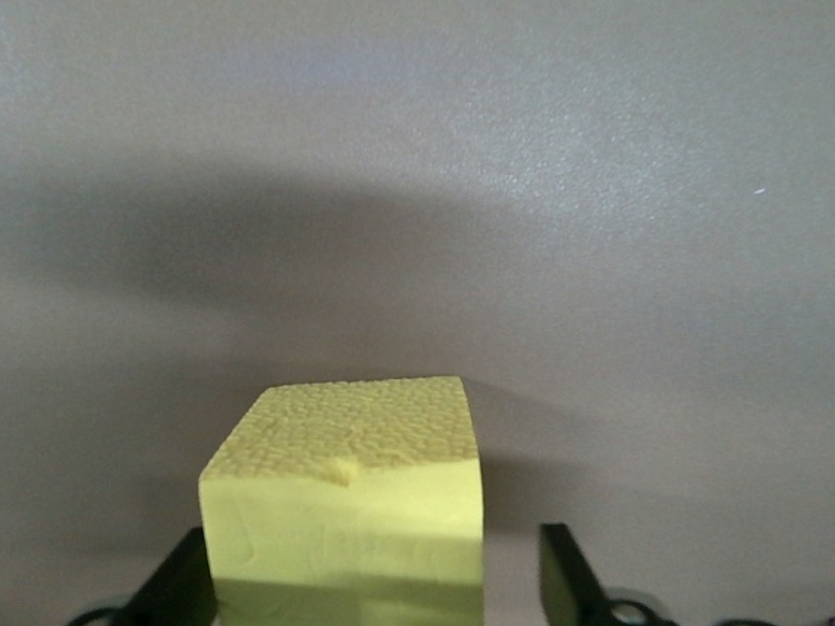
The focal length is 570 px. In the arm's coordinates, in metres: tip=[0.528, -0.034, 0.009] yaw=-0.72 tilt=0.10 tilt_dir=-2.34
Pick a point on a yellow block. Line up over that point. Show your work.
Yellow block: pixel (342, 506)
Spot straight below the gripper: (381, 535)
Gap right in the image ~ -0.003 m
Gap up in the image ~ 0.037 m
Image right, in the arm's axes = (cos(yaw), sin(yaw)) = (cos(-0.72), sin(-0.72)) = (0.752, -0.659)
Image up, in the arm's axes = (-sin(yaw), cos(yaw)) = (0.659, 0.752)
Move = gap right * image right + gap up * image up = -0.003 * (0.752, -0.659) + 0.037 * (0.659, 0.752) = (0.022, 0.030) m
Goal = tip + move = (0.528, -0.034) + (0.022, 0.030) = (0.550, -0.004) m
Distance to move = sqrt(0.022**2 + 0.030**2) = 0.037 m
Lined up before moving (within 0.02 m)? 0.037 >= 0.02, so no
